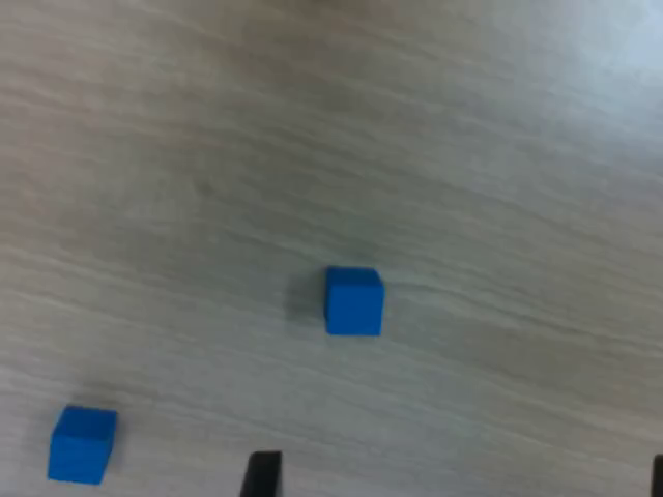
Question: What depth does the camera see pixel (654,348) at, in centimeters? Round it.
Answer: 35 centimeters

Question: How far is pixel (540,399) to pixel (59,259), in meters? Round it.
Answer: 0.26 meters

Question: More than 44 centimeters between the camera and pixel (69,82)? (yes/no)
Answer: no

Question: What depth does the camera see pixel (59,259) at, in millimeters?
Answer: 296 millimeters

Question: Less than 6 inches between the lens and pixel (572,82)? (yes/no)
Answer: no

